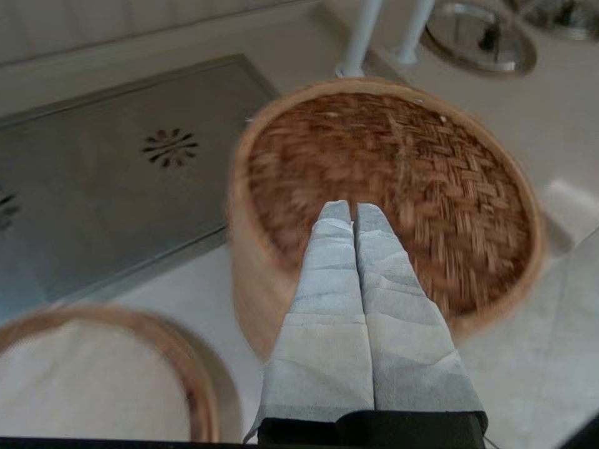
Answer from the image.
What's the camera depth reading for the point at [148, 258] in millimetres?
552mm

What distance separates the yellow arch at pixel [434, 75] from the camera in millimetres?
No yellow arch in this image

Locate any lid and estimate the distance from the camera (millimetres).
[415, 181], 366mm

